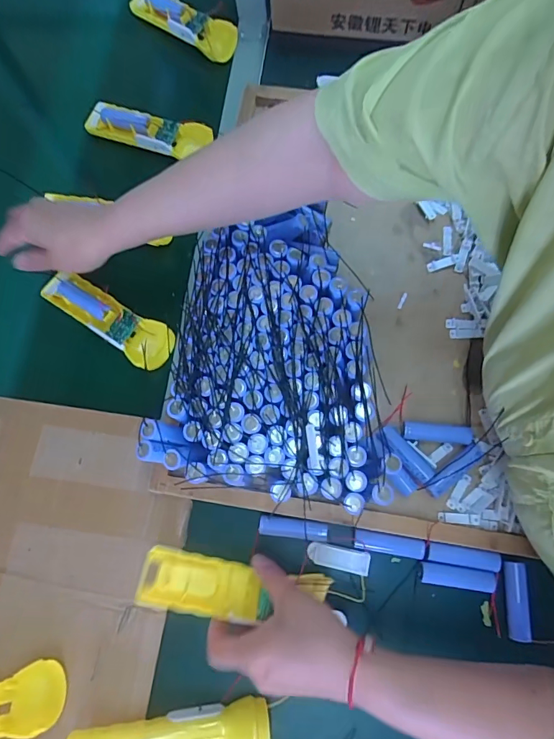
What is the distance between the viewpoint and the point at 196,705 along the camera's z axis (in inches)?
14.41

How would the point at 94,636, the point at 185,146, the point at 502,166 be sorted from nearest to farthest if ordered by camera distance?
1. the point at 502,166
2. the point at 94,636
3. the point at 185,146

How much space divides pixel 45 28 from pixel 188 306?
0.604 m

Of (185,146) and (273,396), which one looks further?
(185,146)

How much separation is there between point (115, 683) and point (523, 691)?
32.5cm

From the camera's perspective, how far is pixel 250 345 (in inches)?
15.33

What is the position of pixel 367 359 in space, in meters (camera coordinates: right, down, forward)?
(0.083, -0.008, 0.384)

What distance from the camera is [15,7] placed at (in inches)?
25.93

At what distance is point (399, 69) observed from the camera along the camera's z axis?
10.17 inches

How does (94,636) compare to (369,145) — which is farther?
(94,636)

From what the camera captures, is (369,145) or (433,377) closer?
(369,145)

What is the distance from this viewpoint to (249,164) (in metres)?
0.333

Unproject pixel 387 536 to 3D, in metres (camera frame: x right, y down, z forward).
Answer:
(0.104, 0.156, 0.386)

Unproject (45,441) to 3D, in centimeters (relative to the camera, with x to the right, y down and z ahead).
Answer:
(-23.8, 7.5, 43.7)

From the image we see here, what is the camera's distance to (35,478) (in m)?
0.424

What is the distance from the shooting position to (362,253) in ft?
1.573

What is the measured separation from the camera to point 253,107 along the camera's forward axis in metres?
0.549

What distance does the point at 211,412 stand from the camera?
1.214 feet

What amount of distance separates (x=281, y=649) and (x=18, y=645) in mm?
251

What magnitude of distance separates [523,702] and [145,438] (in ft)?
1.099

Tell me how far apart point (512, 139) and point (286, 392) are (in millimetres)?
238

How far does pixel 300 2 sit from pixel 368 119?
0.367m

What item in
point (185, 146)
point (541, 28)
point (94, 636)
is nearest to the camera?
point (541, 28)
